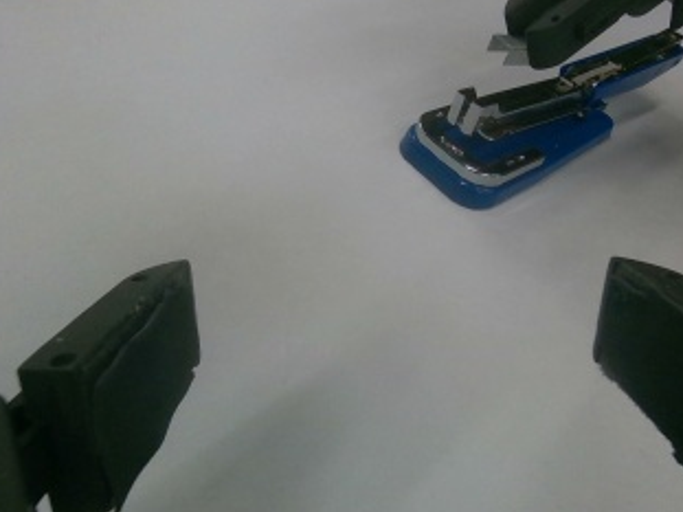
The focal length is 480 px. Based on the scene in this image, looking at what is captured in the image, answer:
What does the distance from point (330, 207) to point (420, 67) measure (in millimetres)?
147

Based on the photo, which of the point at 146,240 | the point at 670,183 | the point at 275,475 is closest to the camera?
the point at 275,475

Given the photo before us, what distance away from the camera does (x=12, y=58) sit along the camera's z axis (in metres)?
0.23

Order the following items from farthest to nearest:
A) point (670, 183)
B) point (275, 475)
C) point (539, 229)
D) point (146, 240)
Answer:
1. point (670, 183)
2. point (539, 229)
3. point (146, 240)
4. point (275, 475)

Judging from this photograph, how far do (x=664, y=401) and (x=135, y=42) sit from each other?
0.939 ft

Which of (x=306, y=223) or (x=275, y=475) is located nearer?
(x=275, y=475)

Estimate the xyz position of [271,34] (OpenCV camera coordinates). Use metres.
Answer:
(-0.044, -0.137, 0.294)

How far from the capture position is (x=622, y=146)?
278 mm

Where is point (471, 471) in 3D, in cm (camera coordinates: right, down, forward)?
(3.8, 6.4, 14.1)

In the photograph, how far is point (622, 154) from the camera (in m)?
0.27

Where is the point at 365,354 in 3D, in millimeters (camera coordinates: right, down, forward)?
(8, 33, 160)

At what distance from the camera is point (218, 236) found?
0.601 ft

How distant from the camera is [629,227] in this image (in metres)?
0.23

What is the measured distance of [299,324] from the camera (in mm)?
164

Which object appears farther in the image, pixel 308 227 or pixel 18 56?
pixel 18 56

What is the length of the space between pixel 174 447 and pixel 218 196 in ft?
0.33

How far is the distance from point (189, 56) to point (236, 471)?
0.22 meters

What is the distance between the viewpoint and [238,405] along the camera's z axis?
14.2 centimetres

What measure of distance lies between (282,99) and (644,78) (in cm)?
22.2

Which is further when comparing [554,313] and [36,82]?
[36,82]

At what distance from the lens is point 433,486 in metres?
0.14

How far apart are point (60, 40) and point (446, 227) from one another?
224 millimetres

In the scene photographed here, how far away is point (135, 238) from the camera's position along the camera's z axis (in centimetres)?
17.6
